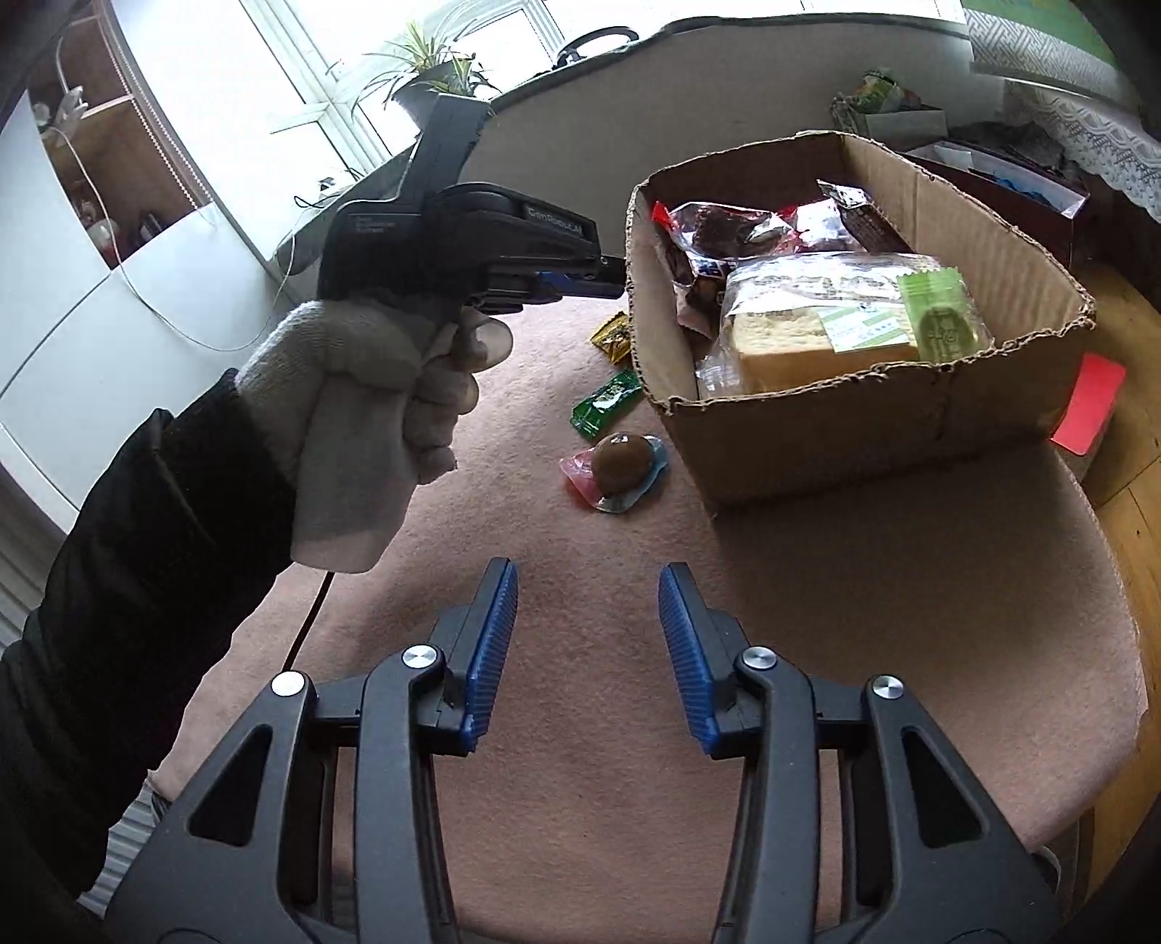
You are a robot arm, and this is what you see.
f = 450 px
Across the image, toward the box near 880,421, which way does the brown sweet near 622,457 need to go? Left or right?
right

is the brown sweet near 622,457 narrow enough for a gripper opening of 50 millimetres? Answer yes or no.
yes

Which is it for the brown sweet near 622,457 to reach the box near 880,421: farther from the camera, or closer to it?
closer

